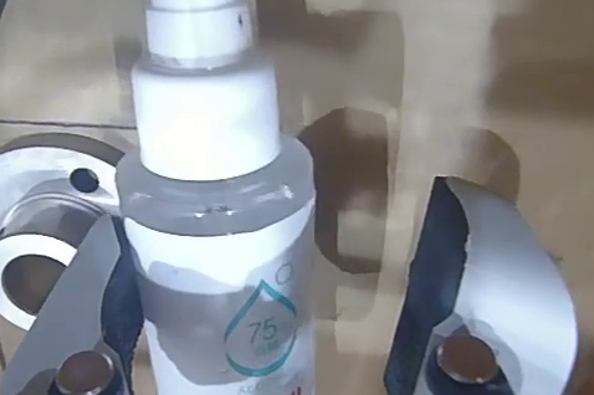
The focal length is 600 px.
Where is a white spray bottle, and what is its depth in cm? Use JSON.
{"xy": [219, 190], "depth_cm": 10.7}
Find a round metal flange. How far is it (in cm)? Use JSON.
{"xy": [20, 217], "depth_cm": 13.8}
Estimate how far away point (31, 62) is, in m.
0.130
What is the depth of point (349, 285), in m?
0.159
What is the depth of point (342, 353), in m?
0.172
